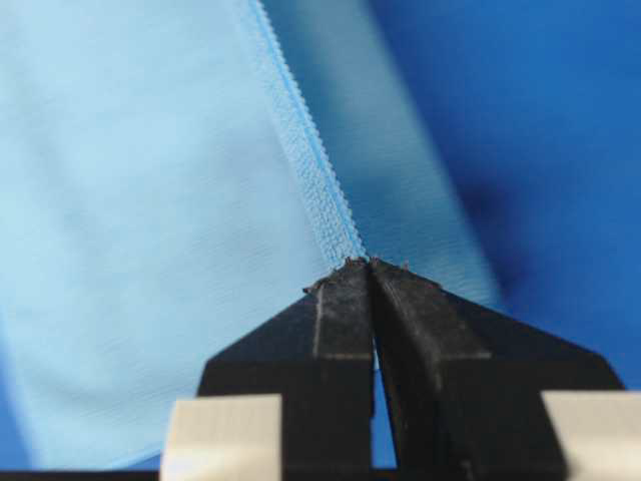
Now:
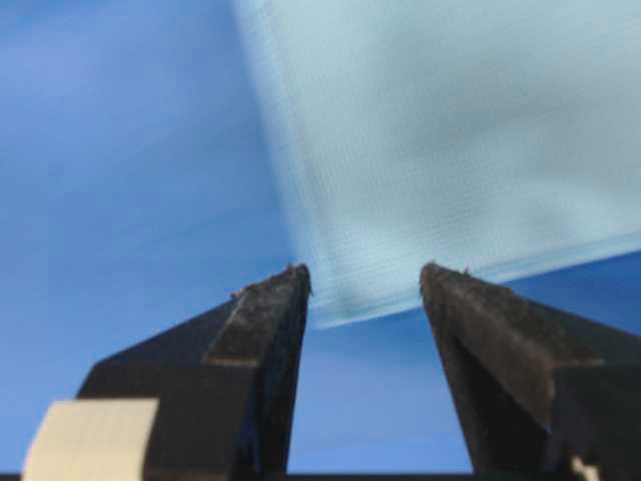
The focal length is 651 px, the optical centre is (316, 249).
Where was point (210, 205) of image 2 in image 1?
out of view
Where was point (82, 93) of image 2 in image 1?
out of view
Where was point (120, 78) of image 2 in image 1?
out of view
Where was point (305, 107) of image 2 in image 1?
out of view
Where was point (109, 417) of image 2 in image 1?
on the gripper
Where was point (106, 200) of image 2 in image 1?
out of view
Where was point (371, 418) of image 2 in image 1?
out of view
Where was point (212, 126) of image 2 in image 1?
out of view
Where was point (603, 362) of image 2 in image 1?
on the gripper
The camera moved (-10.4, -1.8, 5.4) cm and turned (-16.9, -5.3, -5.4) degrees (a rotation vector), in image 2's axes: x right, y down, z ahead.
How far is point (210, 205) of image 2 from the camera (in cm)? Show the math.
Same point in image 1: out of view, so can't triangulate
Depth by eye: about 22.2 cm
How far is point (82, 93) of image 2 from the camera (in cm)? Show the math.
Same point in image 1: out of view, so can't triangulate
Depth by eye: about 22.8 cm
